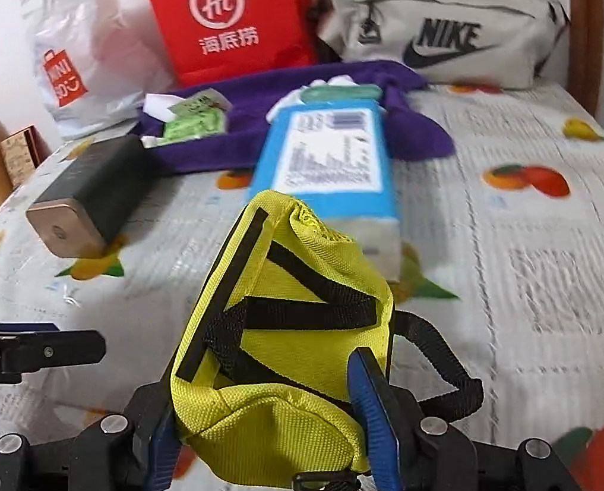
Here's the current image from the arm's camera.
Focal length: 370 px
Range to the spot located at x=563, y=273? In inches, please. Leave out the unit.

8.0

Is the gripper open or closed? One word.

Open

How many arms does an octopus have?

An octopus has eight arms.

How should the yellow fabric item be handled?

Grip it firmly by its fabric sides and keep the loose black strap from snagging.

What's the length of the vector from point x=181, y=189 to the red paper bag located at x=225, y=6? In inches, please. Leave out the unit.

12.3

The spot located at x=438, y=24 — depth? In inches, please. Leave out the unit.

15.8

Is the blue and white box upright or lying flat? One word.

Flat

